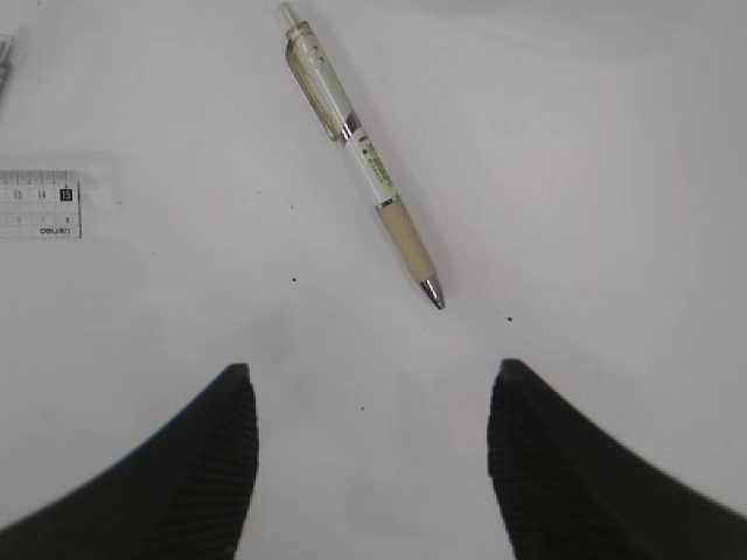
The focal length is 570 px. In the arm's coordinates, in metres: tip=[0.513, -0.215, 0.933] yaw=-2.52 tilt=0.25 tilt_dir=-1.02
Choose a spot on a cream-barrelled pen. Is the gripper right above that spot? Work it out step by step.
Cream-barrelled pen: pixel (363, 167)
Spot straight below the gripper: (359, 259)
Offset right in the image ≈ 0.002 m
Offset up in the image ≈ 0.042 m
Image right, in the arm's axes = (cos(yaw), sin(yaw)) = (cos(-2.52), sin(-2.52)) = (-0.813, -0.582)
Image up, in the arm's axes = (-sin(yaw), cos(yaw)) = (0.582, -0.813)
Move = offset right · image right + offset up · image up = 0.002 · (-0.813, -0.582) + 0.042 · (0.582, -0.813) = (0.023, -0.035) m
New position = tip + move = (0.513, -0.215) + (0.023, -0.035) = (0.536, -0.250) m
Distance to move = √(0.023² + (-0.035)²) = 0.042 m
Lined up (within 0.02 m)? 0.042 ≥ 0.02, so no
